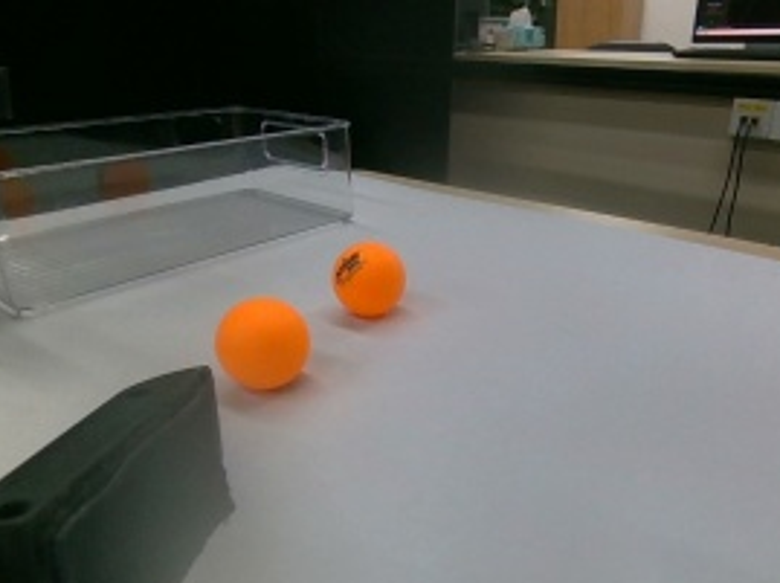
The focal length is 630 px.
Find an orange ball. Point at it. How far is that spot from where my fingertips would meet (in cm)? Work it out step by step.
Where the fingertips would meet: pixel (512, 384), depth ≈ 11.2 cm
Orange ball: pixel (262, 332), depth ≈ 25.9 cm
Ahead = object depth − fingertip depth = 25.9 − 11.2 = 14.7 cm
Right of the fingertips ≈ -9.1 cm
Down from the fingertips ≈ -1.3 cm
Distance = √(ahead² + right² + down²) = √(14.7² + (-9.1)² + (-1.3)²) = 17.3 cm
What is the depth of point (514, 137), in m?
1.767
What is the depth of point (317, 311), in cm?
35.8
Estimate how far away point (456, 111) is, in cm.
185.4
